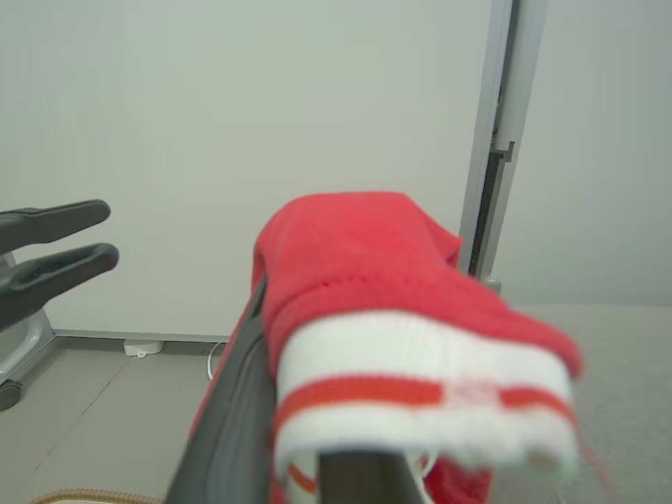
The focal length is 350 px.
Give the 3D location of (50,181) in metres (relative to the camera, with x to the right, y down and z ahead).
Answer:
(-0.577, -0.143, 0.624)

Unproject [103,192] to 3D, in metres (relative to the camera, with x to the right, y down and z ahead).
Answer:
(-0.461, -0.118, 0.632)

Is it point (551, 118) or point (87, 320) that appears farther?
point (87, 320)

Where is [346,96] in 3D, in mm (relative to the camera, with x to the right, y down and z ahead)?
(16, -256, 569)

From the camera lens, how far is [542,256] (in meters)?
0.698

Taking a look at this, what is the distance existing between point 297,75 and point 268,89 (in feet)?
0.175

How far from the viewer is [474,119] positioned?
0.587 meters

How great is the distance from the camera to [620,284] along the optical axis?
72.1cm

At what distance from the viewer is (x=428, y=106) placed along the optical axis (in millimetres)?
577

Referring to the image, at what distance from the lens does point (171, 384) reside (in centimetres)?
74.7

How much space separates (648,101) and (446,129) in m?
0.316

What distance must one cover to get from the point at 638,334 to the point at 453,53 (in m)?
0.447

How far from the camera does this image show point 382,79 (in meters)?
0.559

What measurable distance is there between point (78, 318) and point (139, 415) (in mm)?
301

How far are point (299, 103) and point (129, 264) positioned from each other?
1.626 ft

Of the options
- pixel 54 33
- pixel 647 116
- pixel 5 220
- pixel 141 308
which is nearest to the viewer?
pixel 5 220

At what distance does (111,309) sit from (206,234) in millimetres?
327

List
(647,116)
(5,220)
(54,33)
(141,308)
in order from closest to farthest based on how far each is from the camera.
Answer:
1. (5,220)
2. (54,33)
3. (647,116)
4. (141,308)

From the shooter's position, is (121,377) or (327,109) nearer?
(327,109)

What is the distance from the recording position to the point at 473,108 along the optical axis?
1.901 ft

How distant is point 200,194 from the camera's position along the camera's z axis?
0.638 m

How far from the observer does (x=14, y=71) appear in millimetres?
536

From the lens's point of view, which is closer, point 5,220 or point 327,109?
point 5,220
